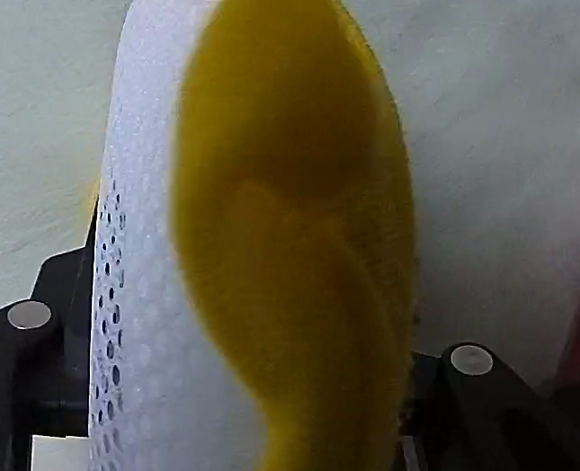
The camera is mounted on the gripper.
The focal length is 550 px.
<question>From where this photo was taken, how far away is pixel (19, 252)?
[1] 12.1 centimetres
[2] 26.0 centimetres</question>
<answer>[1] 12.1 centimetres</answer>
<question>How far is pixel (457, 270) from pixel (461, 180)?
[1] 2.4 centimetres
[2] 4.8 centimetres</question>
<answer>[1] 2.4 centimetres</answer>
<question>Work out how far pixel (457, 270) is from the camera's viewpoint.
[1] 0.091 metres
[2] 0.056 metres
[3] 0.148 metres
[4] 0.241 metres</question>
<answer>[3] 0.148 metres</answer>
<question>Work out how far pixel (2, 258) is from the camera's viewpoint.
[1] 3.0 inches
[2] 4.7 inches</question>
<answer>[2] 4.7 inches</answer>
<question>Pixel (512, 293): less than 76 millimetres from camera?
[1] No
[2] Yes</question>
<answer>[1] No</answer>
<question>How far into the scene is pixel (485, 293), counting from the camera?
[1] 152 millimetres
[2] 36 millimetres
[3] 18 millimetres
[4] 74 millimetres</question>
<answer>[1] 152 millimetres</answer>
